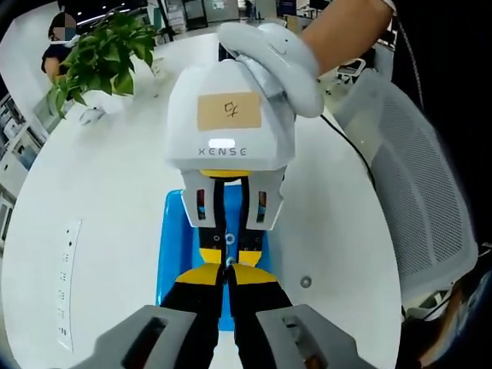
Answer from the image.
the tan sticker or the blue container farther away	The blue container.
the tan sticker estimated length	26 millimeters.
